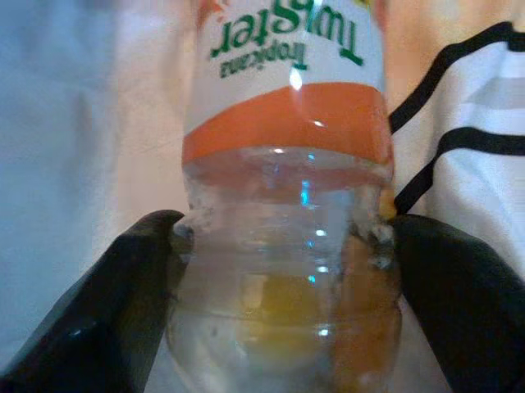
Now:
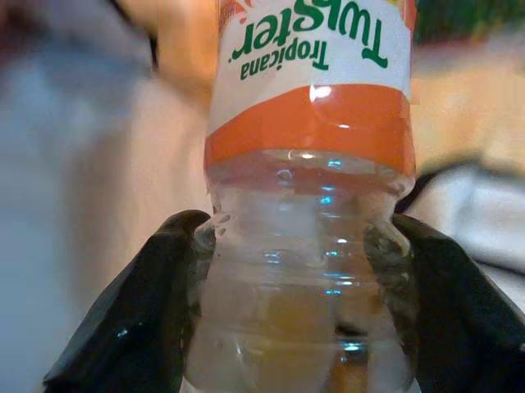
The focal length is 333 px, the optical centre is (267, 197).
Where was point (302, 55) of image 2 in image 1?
moved
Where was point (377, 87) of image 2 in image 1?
moved
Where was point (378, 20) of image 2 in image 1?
moved
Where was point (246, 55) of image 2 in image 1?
moved
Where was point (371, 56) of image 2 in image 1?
moved
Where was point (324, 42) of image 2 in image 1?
moved
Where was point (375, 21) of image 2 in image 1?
moved
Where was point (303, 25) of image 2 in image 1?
moved
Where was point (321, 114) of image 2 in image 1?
moved
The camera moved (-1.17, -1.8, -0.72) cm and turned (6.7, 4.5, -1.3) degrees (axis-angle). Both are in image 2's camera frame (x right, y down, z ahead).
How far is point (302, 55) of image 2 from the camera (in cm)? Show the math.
Match in image 1: it moved, so can't triangulate
Depth ≈ 7.0 cm
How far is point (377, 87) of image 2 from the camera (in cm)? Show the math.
Match in image 1: it moved, so can't triangulate
Depth ≈ 7.3 cm
